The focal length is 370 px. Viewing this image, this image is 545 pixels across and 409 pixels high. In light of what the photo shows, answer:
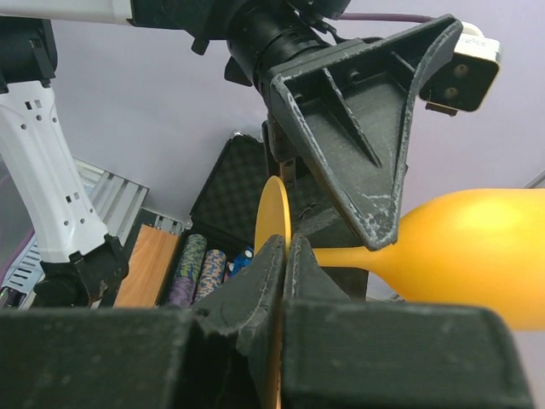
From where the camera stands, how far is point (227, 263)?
0.707 meters

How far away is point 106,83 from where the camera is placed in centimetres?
64.5

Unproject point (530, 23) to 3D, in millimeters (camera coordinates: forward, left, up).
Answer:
(564, -423, 298)

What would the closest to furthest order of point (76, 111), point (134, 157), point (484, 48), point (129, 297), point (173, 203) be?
point (484, 48)
point (129, 297)
point (76, 111)
point (134, 157)
point (173, 203)

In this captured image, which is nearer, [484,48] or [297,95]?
[297,95]

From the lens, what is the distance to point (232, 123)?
68.8cm

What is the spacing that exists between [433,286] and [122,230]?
619mm

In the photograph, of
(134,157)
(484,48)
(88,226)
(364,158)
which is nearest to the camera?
(364,158)

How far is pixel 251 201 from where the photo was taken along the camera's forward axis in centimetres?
73.5

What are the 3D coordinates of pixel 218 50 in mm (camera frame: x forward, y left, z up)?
(605, 88, 253)

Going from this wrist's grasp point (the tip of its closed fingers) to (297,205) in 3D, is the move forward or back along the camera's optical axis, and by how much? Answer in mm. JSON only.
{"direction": "forward", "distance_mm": 90}

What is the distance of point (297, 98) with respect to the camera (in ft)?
0.522

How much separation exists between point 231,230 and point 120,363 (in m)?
0.727

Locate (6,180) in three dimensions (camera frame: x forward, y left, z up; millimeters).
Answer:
(634, 441, 41)

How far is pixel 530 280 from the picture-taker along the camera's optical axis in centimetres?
16.2

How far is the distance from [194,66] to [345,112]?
533mm

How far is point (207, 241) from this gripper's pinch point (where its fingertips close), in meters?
0.591

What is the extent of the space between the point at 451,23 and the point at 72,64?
0.636 metres

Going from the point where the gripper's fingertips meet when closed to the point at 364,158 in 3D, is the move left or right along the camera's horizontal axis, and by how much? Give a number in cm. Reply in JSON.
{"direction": "right", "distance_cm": 3.4}

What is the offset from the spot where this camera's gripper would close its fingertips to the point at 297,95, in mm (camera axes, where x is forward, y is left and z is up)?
(9, -7, 64)

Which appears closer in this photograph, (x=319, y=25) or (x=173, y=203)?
(x=319, y=25)

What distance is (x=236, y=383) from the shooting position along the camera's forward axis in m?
0.061

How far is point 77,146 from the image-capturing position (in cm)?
72.8

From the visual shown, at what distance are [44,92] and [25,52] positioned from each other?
0.133 feet

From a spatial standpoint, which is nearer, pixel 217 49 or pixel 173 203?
pixel 217 49

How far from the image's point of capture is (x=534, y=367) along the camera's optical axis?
651mm

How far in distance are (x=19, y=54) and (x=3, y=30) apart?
22mm
